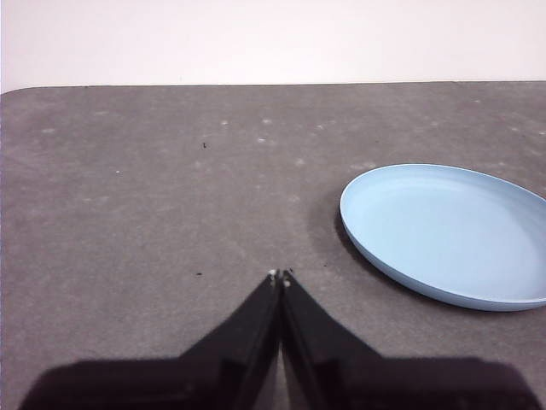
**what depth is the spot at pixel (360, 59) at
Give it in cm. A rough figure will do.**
78

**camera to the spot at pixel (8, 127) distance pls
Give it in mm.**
541

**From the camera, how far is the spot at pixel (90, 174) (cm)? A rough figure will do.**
43

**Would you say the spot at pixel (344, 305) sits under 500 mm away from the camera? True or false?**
True

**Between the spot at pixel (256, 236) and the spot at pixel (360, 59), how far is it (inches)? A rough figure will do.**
22

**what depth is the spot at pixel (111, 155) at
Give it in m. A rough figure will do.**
0.48

